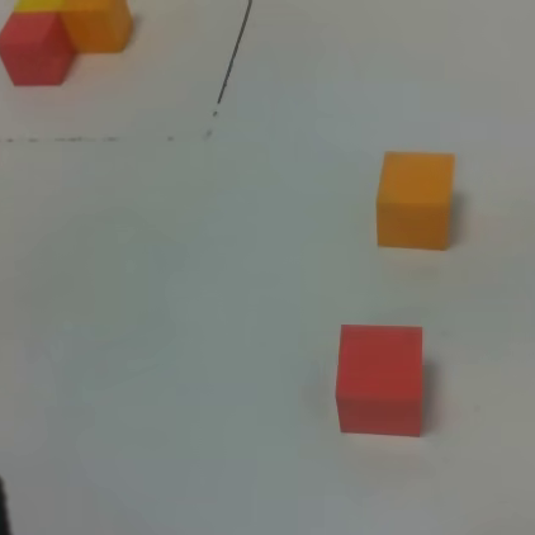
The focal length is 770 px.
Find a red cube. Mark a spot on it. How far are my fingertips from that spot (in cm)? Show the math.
Where the fingertips would meet: at (276, 497), depth ≈ 12.0 cm
Red cube: at (380, 378), depth ≈ 36.5 cm
Forward = object depth − fingertip depth = 36.5 − 12.0 = 24.5 cm
Right of the fingertips ≈ 5.5 cm
Down from the fingertips ≈ 0.5 cm
Distance = √(forward² + right² + down²) = √(24.5² + 5.5² + 0.5²) = 25.1 cm
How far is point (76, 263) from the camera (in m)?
0.490
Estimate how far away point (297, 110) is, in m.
0.550
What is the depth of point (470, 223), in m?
0.466
